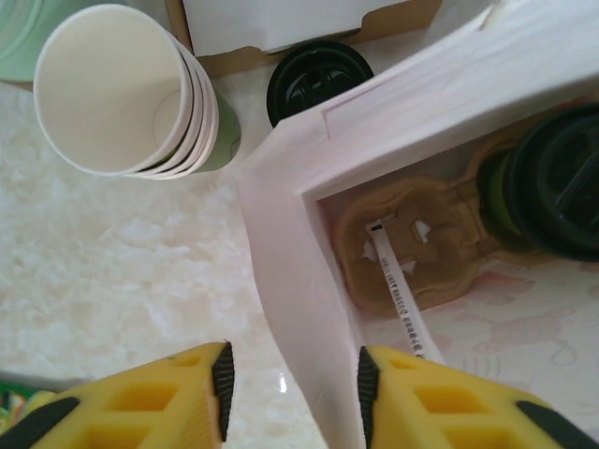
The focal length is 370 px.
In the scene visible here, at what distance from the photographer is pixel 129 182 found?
0.362m

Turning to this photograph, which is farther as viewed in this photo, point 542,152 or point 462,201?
point 462,201

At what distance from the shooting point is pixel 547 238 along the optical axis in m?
0.204

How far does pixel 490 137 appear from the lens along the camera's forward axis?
27.9cm

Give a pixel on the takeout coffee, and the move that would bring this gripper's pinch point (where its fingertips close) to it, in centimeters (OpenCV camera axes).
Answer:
(560, 178), offset (14.2, -6.1, 10.1)

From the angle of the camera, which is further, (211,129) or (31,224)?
(31,224)

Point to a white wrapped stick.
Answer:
(398, 285)

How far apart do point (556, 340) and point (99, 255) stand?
38.3cm

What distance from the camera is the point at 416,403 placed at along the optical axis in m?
0.064

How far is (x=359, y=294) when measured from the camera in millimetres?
301

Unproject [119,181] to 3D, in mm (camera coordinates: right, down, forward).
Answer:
(-173, -46, 364)

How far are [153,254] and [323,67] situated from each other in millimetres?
236

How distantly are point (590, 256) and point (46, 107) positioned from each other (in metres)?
0.309

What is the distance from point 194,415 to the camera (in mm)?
63

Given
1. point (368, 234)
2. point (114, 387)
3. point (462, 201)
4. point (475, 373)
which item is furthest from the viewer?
point (368, 234)

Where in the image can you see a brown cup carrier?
(416, 238)

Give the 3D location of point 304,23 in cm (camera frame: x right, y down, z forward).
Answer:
(0.9, -16.6, 29.7)

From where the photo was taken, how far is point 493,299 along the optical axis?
253 millimetres

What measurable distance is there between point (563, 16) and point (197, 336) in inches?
14.14

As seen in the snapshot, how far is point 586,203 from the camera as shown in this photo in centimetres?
19.3
